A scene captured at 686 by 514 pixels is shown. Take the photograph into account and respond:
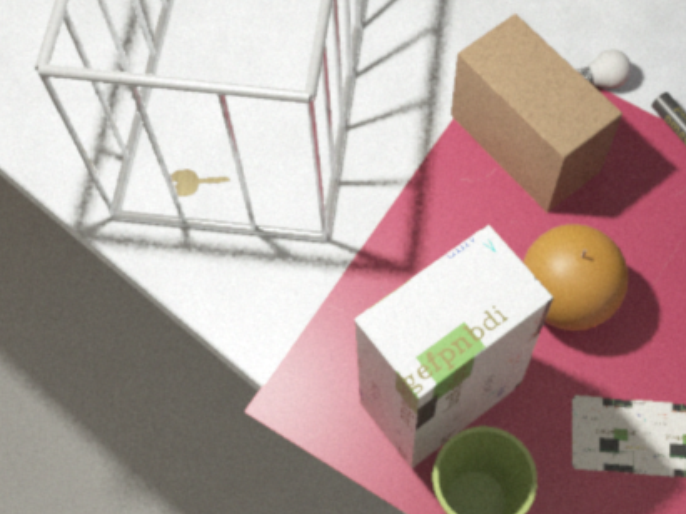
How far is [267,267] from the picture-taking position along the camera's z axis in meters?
0.822

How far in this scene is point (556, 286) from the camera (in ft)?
2.419

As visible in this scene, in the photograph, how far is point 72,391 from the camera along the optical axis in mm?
1454

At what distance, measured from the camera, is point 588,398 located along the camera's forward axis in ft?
2.518

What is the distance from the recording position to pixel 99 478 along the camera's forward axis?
140.3 centimetres

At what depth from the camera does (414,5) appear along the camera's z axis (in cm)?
92.2

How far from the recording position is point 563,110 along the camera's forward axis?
0.768 metres

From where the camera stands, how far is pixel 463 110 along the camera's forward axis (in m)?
0.846
